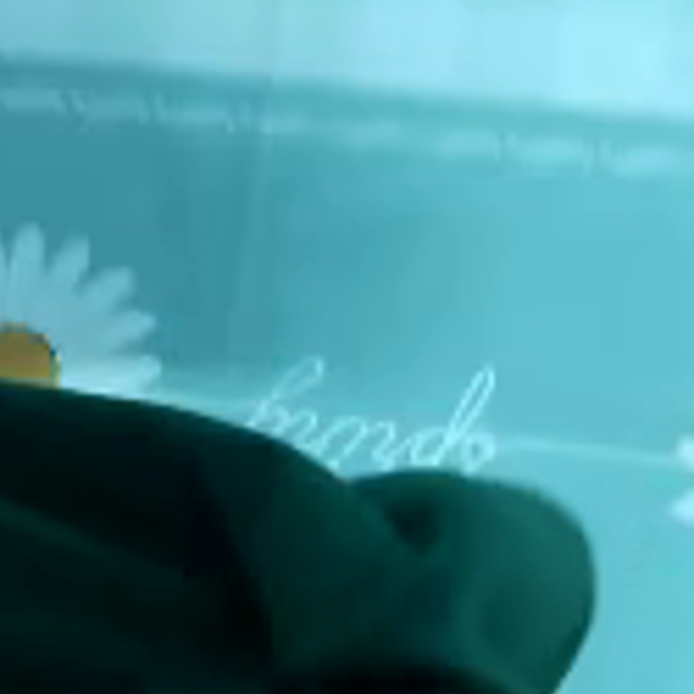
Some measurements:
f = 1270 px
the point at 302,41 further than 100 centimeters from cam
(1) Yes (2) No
2
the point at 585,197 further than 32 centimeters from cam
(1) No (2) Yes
2
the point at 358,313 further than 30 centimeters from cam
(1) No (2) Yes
2
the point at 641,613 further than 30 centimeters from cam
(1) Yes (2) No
1
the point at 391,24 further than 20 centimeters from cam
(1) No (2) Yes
2
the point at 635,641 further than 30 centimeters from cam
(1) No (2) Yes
2
